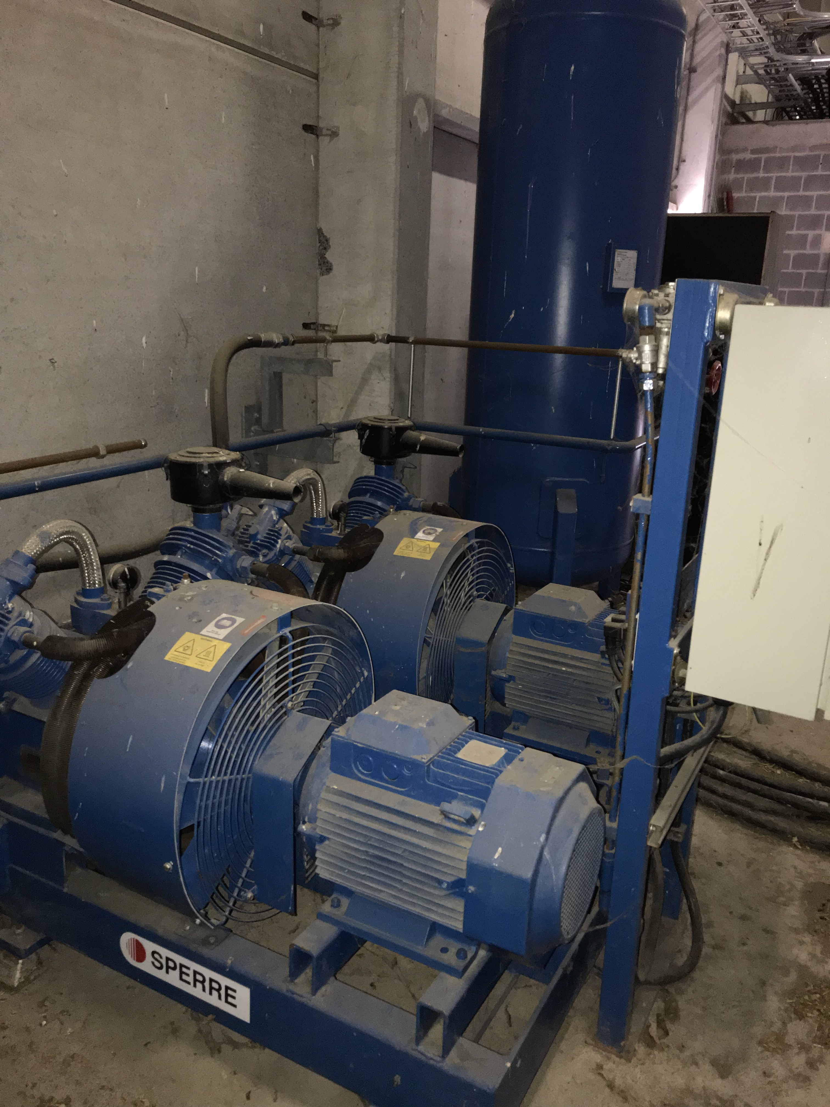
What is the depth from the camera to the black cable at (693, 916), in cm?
213.9
